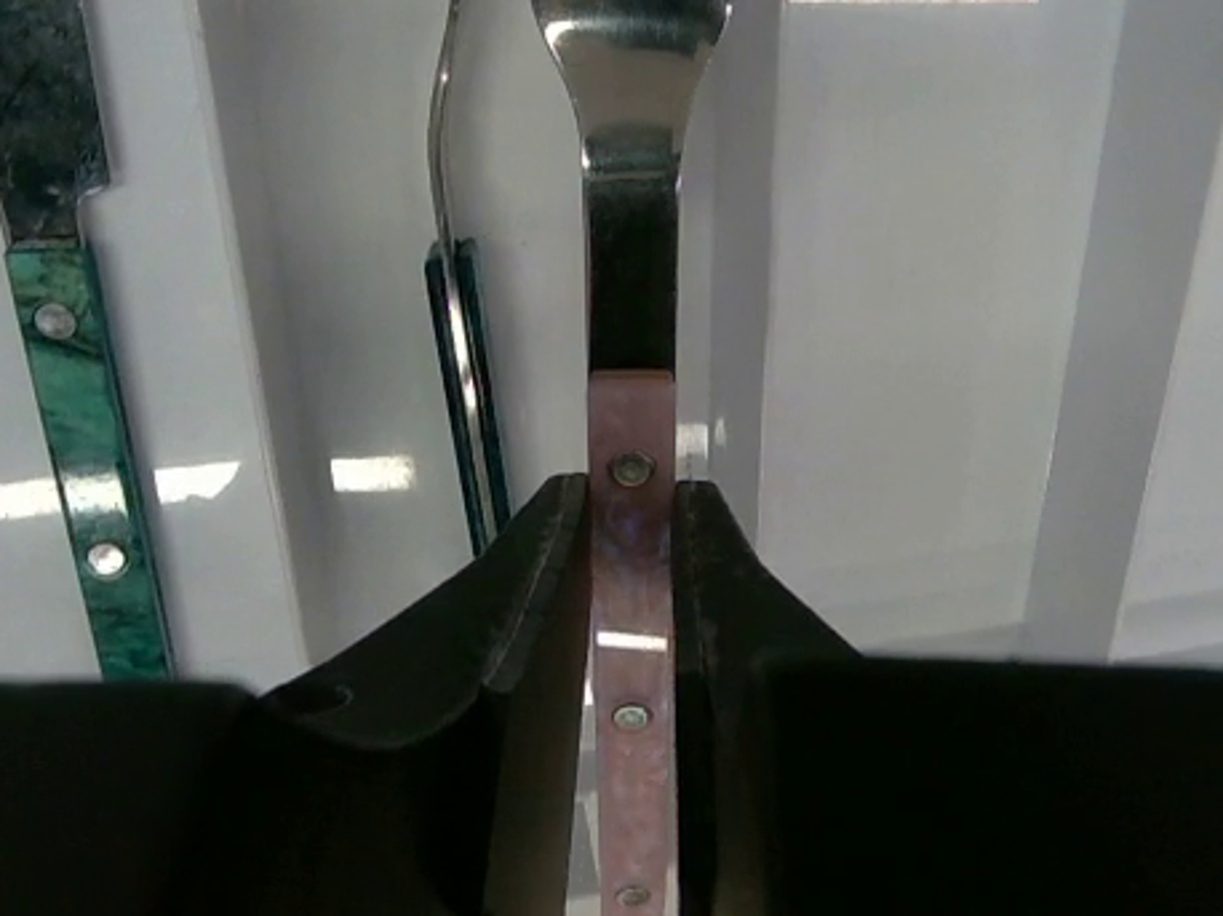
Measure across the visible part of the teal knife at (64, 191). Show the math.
True span ≈ 1.7 cm
Opposite edges: (1, 205), (108, 183)
Span in the image = √((108 - 1)² + (205 - 183)²) = 109 px
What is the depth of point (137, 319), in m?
0.18
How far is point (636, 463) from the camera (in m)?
0.14
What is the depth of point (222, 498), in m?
0.19
